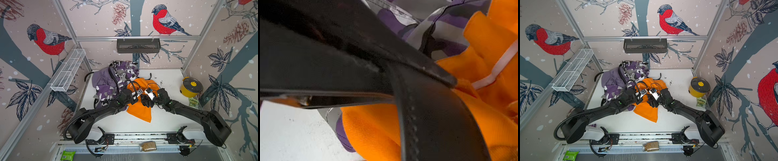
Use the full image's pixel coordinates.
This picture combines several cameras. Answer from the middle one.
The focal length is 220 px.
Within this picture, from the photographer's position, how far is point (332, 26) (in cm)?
8.7

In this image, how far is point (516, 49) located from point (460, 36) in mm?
84

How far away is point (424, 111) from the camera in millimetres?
70

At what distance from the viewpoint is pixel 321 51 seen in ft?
0.274

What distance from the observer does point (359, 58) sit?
0.088m

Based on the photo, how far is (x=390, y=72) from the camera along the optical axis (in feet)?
0.274

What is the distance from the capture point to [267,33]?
8.0 cm

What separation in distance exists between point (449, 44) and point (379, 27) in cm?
19.1

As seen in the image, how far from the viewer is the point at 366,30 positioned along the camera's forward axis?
0.089 meters

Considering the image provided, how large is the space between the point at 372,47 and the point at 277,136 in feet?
1.021

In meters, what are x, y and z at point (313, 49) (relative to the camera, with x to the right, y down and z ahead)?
(-0.023, -0.009, 0.083)

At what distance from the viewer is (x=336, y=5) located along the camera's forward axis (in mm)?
87

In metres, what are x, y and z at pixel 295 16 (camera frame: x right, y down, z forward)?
(-0.029, -0.019, 0.088)

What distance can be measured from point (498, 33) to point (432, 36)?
0.278 ft

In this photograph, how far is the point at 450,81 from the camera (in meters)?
0.099

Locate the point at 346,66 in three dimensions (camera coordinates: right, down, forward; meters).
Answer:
(-0.013, -0.004, 0.085)
